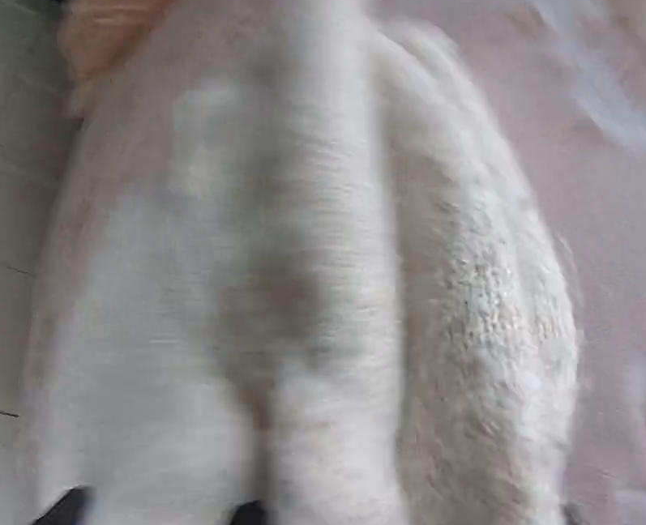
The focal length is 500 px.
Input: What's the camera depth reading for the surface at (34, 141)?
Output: About 143 cm.
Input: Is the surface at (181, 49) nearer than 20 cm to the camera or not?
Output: No
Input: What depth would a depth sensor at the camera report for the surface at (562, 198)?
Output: 13 cm or so.
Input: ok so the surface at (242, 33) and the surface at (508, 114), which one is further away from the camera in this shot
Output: That's the surface at (242, 33).
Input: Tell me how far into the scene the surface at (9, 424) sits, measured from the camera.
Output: I'd say 99 cm.
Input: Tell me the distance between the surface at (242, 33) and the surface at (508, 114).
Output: They're about 33 cm apart.
